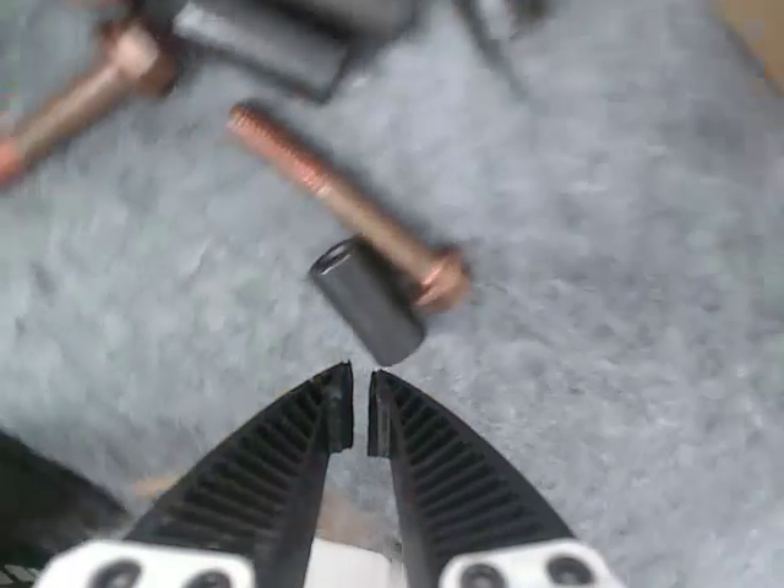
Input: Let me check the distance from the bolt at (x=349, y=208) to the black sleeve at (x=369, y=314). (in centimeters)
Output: 2.8 centimeters
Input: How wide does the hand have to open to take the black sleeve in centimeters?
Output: 1.6 centimeters
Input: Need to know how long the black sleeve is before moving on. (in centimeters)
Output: 3.7 centimeters
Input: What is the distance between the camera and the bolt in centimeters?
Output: 14.4 centimeters
